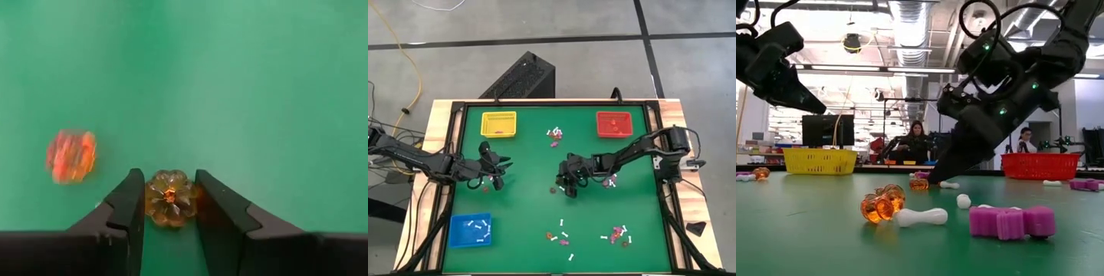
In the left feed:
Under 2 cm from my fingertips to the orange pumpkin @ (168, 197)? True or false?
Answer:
true
